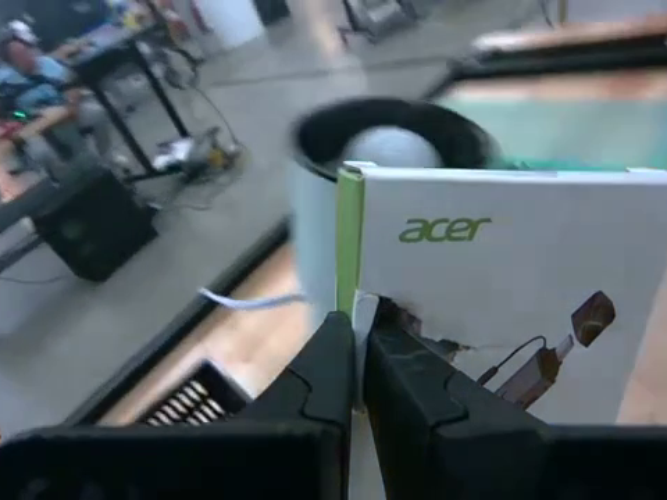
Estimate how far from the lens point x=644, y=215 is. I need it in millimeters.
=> 101
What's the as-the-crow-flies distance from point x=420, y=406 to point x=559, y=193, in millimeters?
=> 59
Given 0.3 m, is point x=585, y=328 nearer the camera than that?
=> Yes.
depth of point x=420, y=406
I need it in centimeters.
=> 6.4
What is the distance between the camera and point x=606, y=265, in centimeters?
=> 10.6
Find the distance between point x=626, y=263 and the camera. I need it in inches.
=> 4.2
